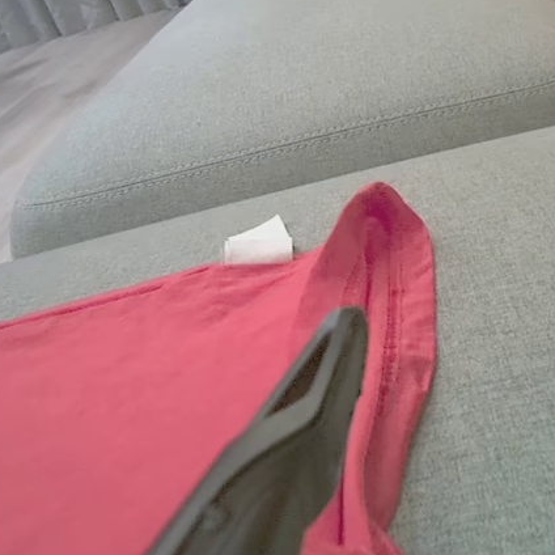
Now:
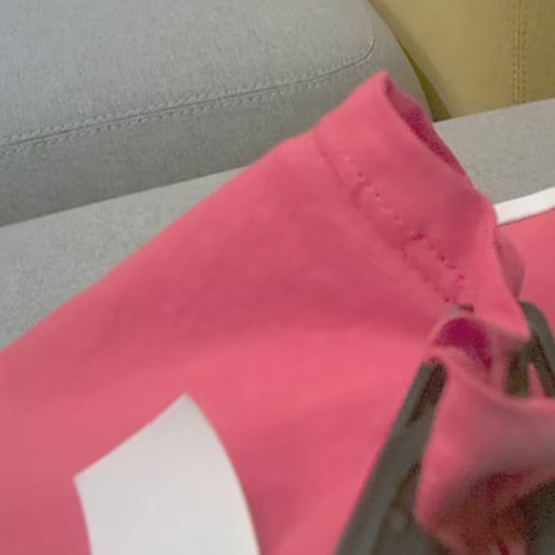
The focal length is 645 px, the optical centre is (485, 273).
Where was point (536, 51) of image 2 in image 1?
out of view
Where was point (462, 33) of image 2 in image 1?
out of view
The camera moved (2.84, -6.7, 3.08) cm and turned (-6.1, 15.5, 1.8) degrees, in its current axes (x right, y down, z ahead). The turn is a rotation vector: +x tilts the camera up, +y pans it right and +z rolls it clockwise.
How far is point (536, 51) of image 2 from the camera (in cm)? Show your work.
Same point in image 1: out of view, so can't triangulate
Depth by eye ≈ 45.9 cm
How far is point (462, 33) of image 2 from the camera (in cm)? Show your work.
Same point in image 1: out of view, so can't triangulate
Depth by eye ≈ 49.5 cm
